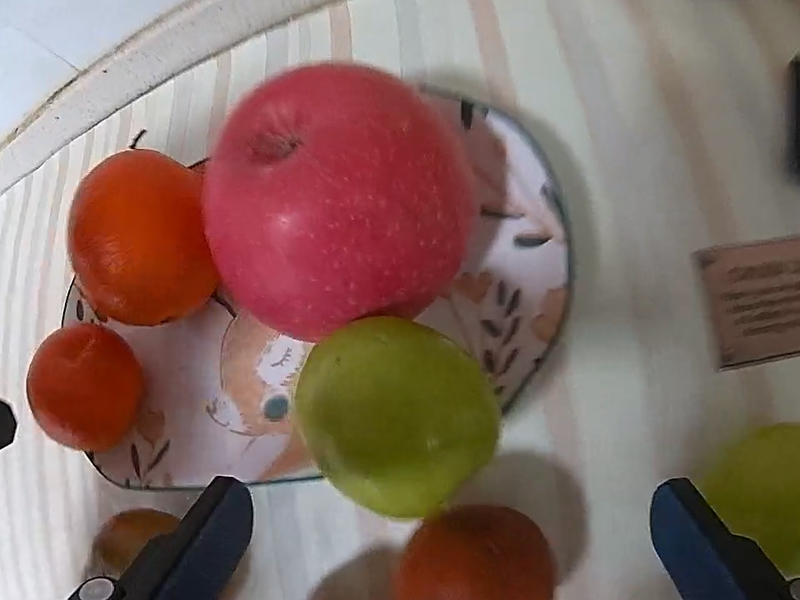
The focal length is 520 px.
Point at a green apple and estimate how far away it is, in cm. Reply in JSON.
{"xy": [400, 415], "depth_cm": 12.9}
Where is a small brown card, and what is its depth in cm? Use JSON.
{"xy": [778, 299], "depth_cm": 17.8}
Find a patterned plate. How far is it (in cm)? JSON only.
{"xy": [537, 240], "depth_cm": 18.4}
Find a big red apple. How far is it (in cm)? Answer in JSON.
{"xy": [337, 199], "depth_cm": 13.7}
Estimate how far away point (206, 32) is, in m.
0.260
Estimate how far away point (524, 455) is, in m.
0.193
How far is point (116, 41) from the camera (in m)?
0.252
